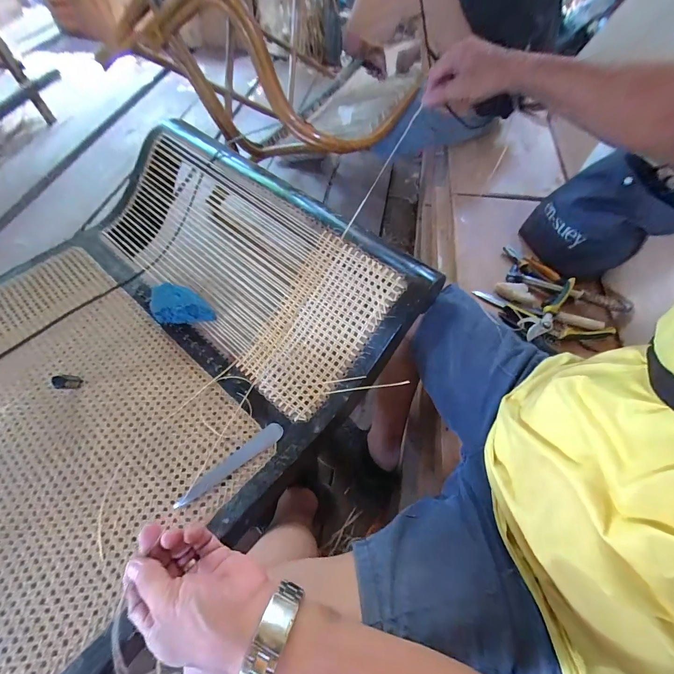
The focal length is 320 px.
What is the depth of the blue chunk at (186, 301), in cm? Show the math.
Edges: (149, 311), (213, 309)
True size across the line of sight ≈ 12.5 cm
Size in the image = sqrt((213 - 149)^2 + (311 - 309)^2) = 64 px
Depth = focal length * true size / size in the image = 320 * 12.5 / 64 = 62.5 cm
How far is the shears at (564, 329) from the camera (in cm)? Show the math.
Edges: (521, 333), (615, 327)
True size across the line of sight ≈ 19.5 cm
Size in the image = sqrt((615 - 521)^2 + (333 - 327)^2) = 94 px
Depth = focal length * true size / size in the image = 320 * 19.5 / 94 = 66.4 cm
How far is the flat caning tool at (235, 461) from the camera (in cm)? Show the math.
Edges: (173, 506), (282, 427)
True size across the line of sight ≈ 21.4 cm
Size in the image = sqrt((282 - 173)^2 + (506 - 427)^2) = 135 px
Depth = focal length * true size / size in the image = 320 * 21.4 / 135 = 50.7 cm
